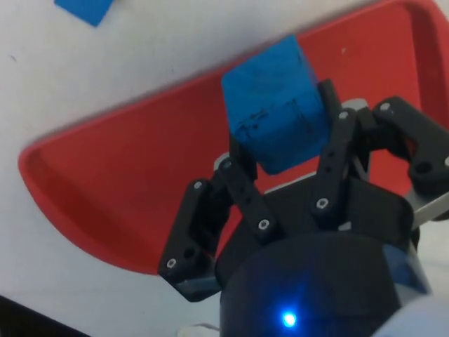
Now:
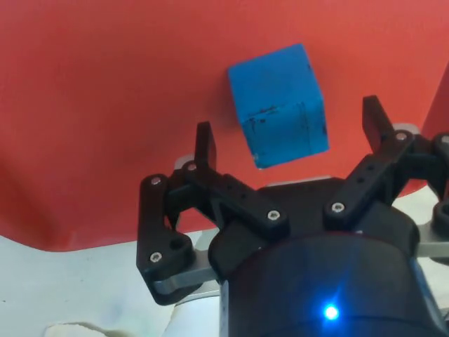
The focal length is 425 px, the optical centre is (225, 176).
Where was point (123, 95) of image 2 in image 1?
[171, 174]
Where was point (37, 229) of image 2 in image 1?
[143, 263]
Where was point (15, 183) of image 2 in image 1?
[122, 237]
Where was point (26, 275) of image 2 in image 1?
[148, 293]
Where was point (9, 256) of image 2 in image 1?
[133, 281]
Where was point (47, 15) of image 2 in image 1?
[113, 143]
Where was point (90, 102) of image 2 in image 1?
[153, 182]
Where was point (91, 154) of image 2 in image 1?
[164, 210]
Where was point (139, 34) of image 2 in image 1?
[169, 140]
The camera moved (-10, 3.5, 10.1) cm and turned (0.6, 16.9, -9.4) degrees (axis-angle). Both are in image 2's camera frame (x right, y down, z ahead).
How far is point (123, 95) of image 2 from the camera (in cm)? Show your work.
In image 1: (171, 174)
Lens distortion: small
Corrected for the turn = (171, 174) rotated by (-0.6, -16.9, 9.4) degrees = (36, 158)
Parallax in x = 36 − 123 = -87 px
Pixels from centre = 36 − 225 = -189 px
Depth = (focal length × move right − pixels from centre × move ahead) ÷ parallax = (425 × (-10) − (-189) × 10.1) ÷ (-87) = (-4250 − (-1908.9)) ÷ (-87) = -2341.1 ÷ (-87) = 26.9 cm
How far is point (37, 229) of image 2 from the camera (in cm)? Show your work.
In image 1: (143, 263)
Lens distortion: small
Corrected for the turn = (143, 263) rotated by (-0.6, -16.9, 9.4) degrees = (-15, 251)
Parallax in x = -15 − 37 = -52 px
Pixels from centre = -15 − 225 = -240 px
Depth = (focal length × move right − pixels from centre × move ahead) ÷ parallax = (425 × (-10) − (-240) × 10.1) ÷ (-52) = (-4250 − (-2424)) ÷ (-52) = -1826 ÷ (-52) = 35.1 cm
